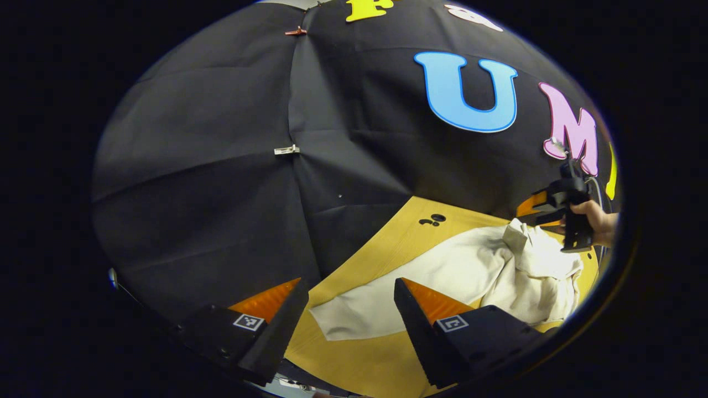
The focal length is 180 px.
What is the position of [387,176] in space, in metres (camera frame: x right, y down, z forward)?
(0.129, -0.120, 0.672)

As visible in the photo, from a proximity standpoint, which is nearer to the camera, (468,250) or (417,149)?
(468,250)

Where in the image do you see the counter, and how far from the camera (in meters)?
(388, 243), 0.441 meters

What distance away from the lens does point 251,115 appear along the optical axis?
17.05 inches

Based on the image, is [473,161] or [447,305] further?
[473,161]

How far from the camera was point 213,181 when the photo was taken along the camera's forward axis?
0.399 meters

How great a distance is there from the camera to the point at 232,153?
42.6 centimetres

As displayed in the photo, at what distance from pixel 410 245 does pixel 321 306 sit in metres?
0.274

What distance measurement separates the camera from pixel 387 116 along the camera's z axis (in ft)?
1.745

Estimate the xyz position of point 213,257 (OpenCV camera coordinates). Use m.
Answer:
(-0.474, 0.208, 0.428)

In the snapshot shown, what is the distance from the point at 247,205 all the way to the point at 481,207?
82.0cm

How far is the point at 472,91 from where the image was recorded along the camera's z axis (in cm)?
32.0

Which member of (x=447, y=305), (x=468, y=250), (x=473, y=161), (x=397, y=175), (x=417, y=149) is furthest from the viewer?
(x=397, y=175)

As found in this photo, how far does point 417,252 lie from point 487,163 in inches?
15.11

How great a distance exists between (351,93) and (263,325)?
71.6 cm

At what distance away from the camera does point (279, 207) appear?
0.593 m

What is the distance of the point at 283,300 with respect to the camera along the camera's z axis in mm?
101

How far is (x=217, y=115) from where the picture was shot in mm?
339
